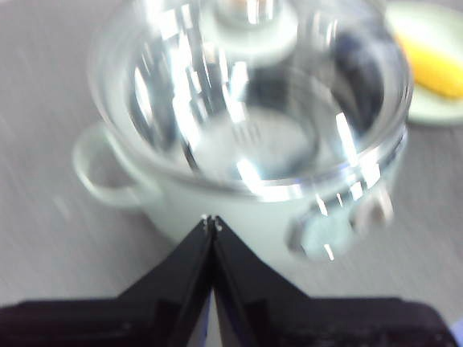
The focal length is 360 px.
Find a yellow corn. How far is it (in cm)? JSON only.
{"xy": [436, 71], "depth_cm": 41.7}
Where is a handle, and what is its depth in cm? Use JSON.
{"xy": [97, 138], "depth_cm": 30.7}
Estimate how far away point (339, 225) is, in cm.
25.8
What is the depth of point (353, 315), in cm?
5.4
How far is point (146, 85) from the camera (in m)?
0.34
